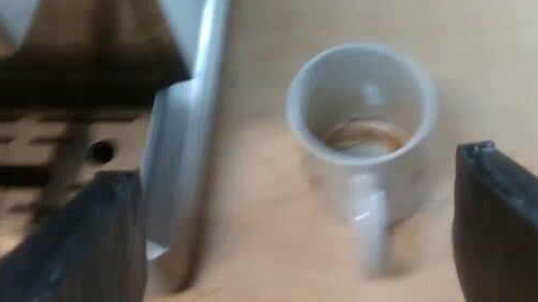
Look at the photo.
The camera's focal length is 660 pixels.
Prompt: how long is the mug at pixel x=364, y=92 actually, not in the image
Answer in meters.
Response: 0.116 m.

